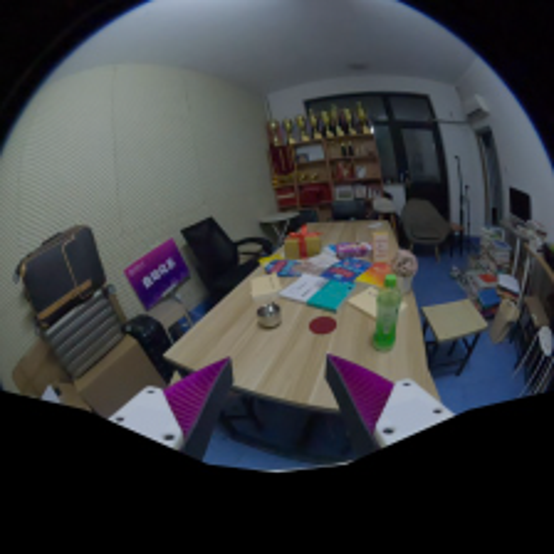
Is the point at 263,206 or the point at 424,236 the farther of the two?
the point at 263,206

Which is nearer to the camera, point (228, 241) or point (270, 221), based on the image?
point (228, 241)

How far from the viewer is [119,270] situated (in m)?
1.35

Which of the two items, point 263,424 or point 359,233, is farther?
point 359,233

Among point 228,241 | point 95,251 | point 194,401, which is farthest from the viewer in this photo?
point 228,241

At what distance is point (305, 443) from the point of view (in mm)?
899

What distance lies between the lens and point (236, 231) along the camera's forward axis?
2.69 metres

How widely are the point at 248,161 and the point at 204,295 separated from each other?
1955 millimetres

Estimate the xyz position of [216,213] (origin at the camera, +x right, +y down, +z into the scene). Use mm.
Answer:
(-710, -708, 2338)

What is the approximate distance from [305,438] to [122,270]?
173.1cm

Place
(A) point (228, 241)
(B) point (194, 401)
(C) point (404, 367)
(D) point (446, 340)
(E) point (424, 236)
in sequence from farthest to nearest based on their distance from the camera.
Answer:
(E) point (424, 236), (A) point (228, 241), (D) point (446, 340), (C) point (404, 367), (B) point (194, 401)

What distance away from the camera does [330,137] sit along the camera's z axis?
2791 mm

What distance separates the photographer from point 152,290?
5.348ft

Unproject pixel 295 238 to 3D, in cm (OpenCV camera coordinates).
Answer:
(9.7, -20.9, 120.4)

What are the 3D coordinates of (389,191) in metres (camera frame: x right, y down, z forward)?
(1.759, -1.331, 2.907)

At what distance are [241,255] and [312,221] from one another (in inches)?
51.26

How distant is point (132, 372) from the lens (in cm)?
105.8

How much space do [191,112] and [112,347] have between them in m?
2.38

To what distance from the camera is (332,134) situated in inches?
109.44

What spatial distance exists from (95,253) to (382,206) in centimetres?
319.3

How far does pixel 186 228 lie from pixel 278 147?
239.1cm

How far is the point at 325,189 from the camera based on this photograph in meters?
3.26

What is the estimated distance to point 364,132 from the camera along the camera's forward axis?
2.53 meters
